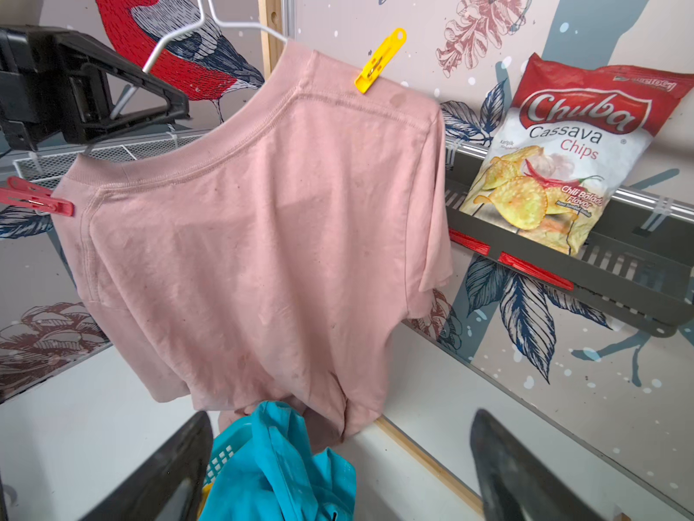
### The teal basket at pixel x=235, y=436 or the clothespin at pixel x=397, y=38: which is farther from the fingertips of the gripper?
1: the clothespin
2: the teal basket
2

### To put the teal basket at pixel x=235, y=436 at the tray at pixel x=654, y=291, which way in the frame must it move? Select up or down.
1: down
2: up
2

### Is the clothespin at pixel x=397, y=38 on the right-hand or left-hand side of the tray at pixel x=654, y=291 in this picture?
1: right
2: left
2

